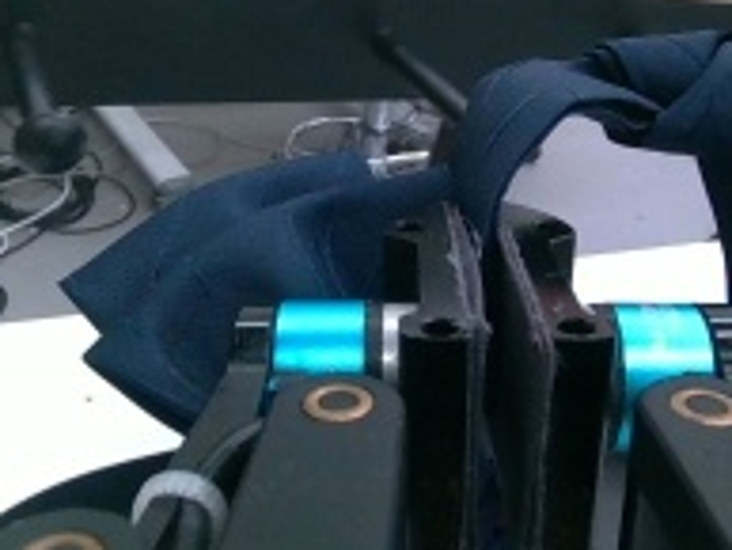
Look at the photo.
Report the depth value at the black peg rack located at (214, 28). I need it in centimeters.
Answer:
14.5 centimeters
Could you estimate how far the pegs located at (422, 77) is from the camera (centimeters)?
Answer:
16.1 centimeters
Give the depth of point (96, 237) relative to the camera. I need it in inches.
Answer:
59.4 inches
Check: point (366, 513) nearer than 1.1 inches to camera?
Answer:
Nope
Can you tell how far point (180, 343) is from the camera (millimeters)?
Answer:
118 millimeters
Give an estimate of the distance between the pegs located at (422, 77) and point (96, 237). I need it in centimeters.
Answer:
143.9 centimeters
